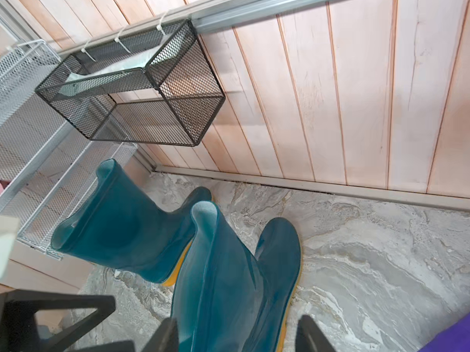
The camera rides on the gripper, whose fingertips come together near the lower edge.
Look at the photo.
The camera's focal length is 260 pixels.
The axial distance from the jaws to the teal boot near (119,233) is 0.297 m.
Relative to the end effector, the teal boot near (119,233) falls on the left.
